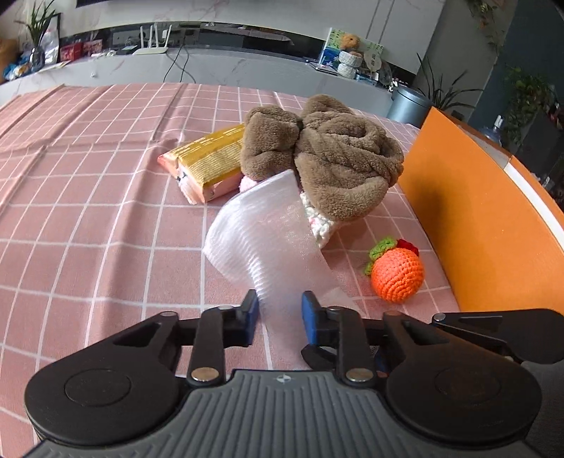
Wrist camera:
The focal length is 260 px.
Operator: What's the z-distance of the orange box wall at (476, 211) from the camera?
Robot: Around 7.6 in.
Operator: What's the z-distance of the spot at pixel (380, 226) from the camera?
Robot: Around 9.9 in.
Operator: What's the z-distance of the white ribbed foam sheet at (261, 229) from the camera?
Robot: Around 5.5 in.
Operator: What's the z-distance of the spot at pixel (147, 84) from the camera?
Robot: Around 16.0 in.
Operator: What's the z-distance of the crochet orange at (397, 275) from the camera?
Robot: Around 6.6 in.
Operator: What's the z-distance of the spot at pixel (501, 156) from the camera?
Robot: Around 11.8 in.
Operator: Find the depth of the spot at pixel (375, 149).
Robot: Around 7.3 in.
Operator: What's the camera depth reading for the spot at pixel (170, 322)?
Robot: Around 3.4 in.
